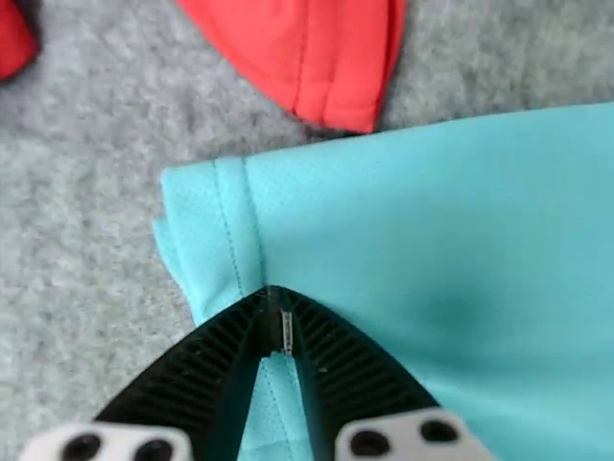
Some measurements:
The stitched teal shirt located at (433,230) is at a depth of 115 millimeters.
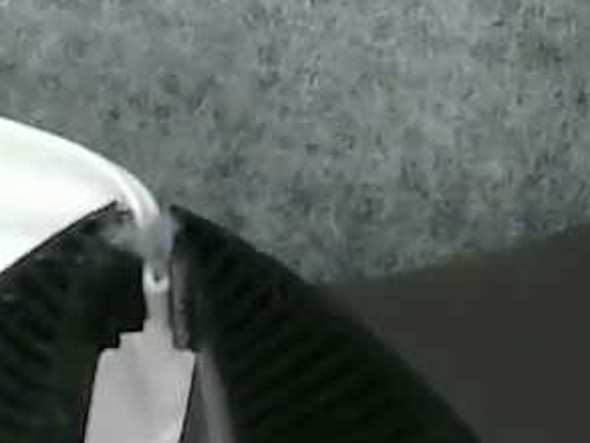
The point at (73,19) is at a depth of 167 millimeters.
